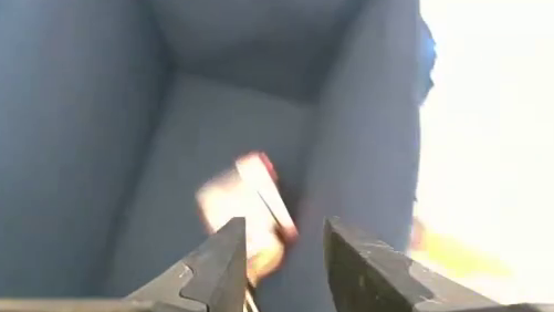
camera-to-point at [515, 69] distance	47.4 cm
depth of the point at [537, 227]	41.2 cm
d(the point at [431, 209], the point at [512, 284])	11.1 cm
